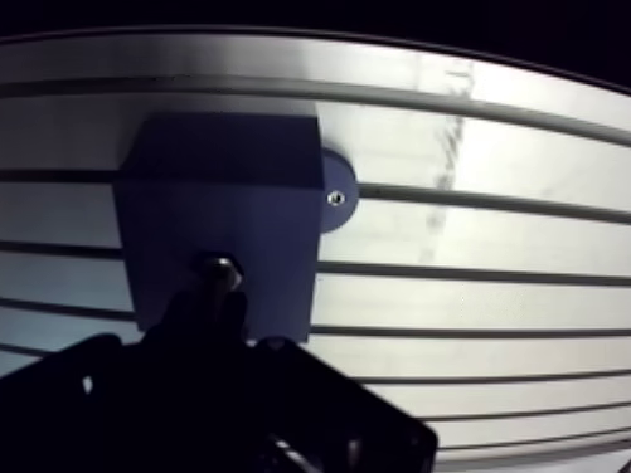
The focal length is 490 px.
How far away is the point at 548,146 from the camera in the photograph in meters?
0.23

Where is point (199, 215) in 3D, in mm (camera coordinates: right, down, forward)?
(-40, -7, 166)

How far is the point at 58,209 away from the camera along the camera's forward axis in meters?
0.24

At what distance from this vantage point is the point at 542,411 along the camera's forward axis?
0.37 metres

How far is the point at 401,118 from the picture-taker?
0.719 feet

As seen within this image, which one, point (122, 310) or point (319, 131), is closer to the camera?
point (319, 131)

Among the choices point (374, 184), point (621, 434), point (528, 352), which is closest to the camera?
point (374, 184)

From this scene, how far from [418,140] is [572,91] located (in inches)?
3.35

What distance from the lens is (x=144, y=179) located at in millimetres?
158

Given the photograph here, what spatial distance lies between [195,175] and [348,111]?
0.09 metres

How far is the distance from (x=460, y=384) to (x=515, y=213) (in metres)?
0.15

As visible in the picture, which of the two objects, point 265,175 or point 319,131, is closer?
point 265,175

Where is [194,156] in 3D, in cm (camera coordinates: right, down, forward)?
(-4.5, -3.0, 17.5)

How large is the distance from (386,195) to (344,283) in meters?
0.06

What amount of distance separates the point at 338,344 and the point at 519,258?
0.13 metres

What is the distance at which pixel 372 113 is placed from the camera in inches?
8.57

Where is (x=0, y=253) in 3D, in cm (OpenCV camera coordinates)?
(-19.8, 1.0, 25.8)

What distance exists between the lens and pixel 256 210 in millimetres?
165

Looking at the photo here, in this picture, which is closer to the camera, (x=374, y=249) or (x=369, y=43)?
(x=369, y=43)

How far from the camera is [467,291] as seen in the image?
0.28 meters

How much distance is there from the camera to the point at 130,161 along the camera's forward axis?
169 millimetres

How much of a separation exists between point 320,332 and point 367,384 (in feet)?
0.21

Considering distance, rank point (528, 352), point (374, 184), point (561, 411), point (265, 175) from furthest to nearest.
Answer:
point (561, 411), point (528, 352), point (374, 184), point (265, 175)
